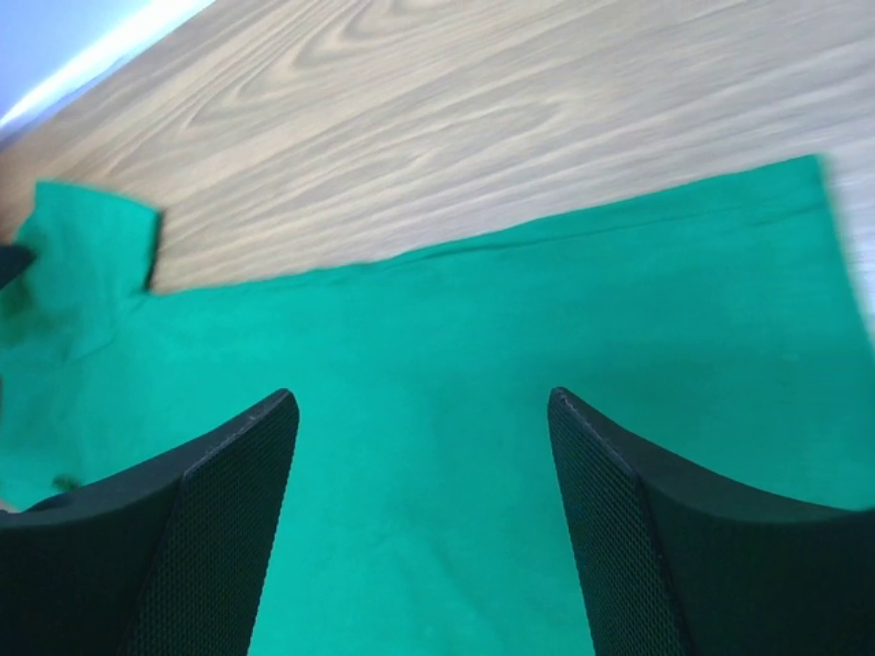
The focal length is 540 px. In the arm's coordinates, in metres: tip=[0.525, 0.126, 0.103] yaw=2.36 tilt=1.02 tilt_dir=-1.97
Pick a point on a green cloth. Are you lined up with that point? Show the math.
Green cloth: pixel (691, 308)
Spot straight below the gripper: (532, 385)
Error right in the image ≈ 0.061 m
Error up in the image ≈ 0.028 m
Image right, in the arm's axes = (cos(yaw), sin(yaw)) = (cos(2.36), sin(2.36)) = (-0.710, 0.704)
Image up, in the arm's axes = (-sin(yaw), cos(yaw)) = (-0.704, -0.710)
Move = error right × image right + error up × image up = 0.061 × (-0.710, 0.704) + 0.028 × (-0.704, -0.710) = (-0.063, 0.023) m
Goal = tip + move = (0.525, 0.126) + (-0.063, 0.023) = (0.462, 0.149) m
Distance to move = √((-0.063)² + 0.023²) = 0.067 m
Lined up (within 0.02 m)? 0.067 ≥ 0.02, so no
